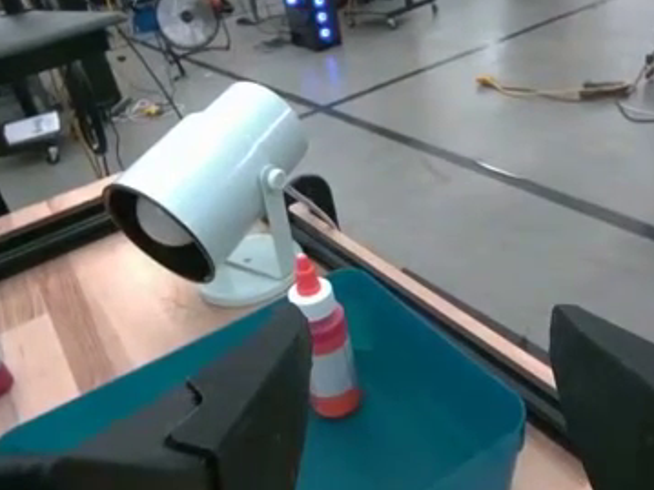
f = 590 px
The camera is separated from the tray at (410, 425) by three hundred eighty-six millimetres.
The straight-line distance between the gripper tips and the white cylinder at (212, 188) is three hundred sixty-nine millimetres.
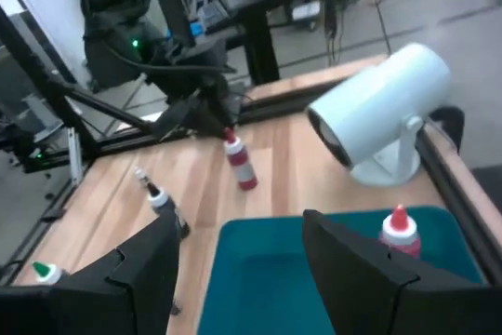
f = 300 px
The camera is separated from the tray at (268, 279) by three hundred ninety-three millimetres.
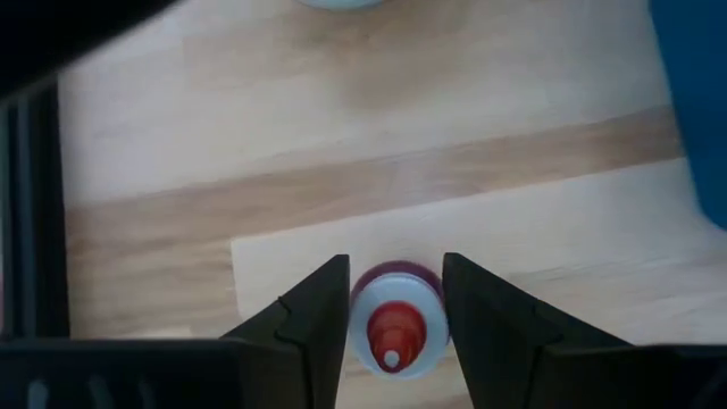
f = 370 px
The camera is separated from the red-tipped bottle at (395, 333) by ninety-eight millimetres.
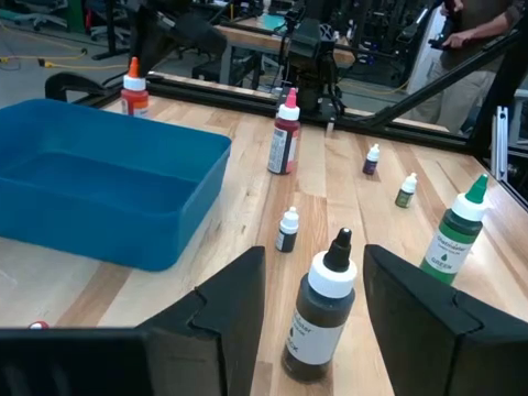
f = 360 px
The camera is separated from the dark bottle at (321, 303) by two hundred twelve millimetres.
